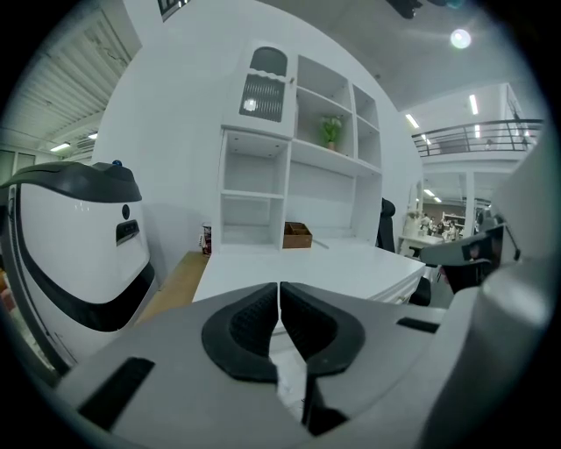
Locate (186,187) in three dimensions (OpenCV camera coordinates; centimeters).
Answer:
(-49.6, -18.9, 60.9)

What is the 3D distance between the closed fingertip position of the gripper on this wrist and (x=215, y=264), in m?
0.372

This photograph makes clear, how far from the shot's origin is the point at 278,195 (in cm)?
52.7

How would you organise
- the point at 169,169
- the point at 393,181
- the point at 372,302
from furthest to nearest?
the point at 393,181 → the point at 169,169 → the point at 372,302

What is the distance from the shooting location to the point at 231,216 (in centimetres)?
70.9

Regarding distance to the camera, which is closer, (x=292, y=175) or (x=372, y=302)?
(x=372, y=302)

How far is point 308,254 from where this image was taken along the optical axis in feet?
1.892

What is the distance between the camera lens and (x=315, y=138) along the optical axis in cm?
77.0

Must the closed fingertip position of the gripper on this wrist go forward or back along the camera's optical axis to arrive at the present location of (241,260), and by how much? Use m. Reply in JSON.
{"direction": "forward", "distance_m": 0.343}

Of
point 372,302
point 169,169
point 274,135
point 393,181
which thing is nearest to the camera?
point 372,302

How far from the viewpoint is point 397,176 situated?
118.7cm

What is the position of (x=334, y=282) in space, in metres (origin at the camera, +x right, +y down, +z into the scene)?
(0.162, 0.178, 0.352)

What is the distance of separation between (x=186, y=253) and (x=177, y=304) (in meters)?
0.465

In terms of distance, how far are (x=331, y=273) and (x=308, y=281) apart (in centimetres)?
10.8

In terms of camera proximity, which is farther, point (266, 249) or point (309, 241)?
point (309, 241)

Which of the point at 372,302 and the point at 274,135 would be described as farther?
the point at 274,135

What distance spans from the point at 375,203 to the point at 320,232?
1.468 ft

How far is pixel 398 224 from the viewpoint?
1316 millimetres

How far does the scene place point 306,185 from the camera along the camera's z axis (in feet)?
2.708

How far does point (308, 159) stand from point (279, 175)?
0.778 ft

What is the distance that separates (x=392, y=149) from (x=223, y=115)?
1691mm

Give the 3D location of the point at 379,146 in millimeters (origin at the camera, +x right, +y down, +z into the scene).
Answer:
(692, -527, 703)

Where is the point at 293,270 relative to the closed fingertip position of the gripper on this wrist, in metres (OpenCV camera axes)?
(0.038, 0.106, 0.311)

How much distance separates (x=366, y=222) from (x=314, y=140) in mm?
681

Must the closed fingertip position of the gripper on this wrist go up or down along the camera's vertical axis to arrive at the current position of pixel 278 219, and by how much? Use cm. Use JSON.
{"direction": "up", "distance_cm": 6.6}

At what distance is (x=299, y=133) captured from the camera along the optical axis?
0.732 m

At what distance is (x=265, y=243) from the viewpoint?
2.170ft
